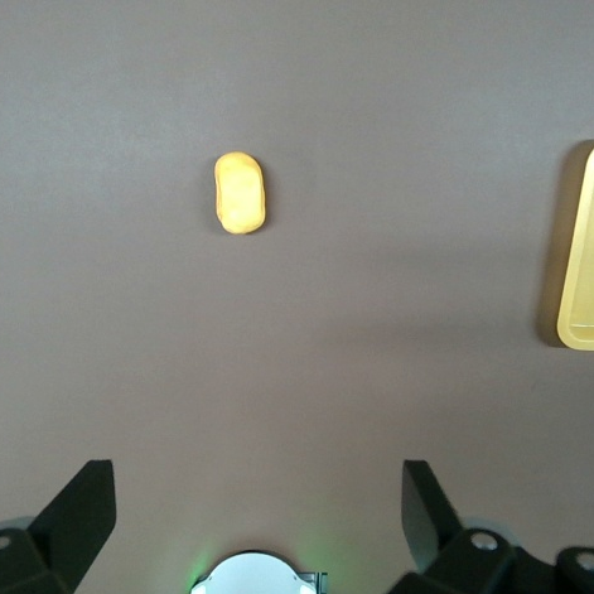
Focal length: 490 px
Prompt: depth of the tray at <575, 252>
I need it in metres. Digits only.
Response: 0.598

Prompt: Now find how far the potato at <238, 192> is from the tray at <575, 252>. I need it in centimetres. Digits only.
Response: 41.6

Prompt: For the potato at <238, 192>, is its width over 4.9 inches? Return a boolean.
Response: false

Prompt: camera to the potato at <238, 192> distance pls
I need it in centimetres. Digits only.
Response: 53.7

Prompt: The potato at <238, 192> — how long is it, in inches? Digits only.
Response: 3.6

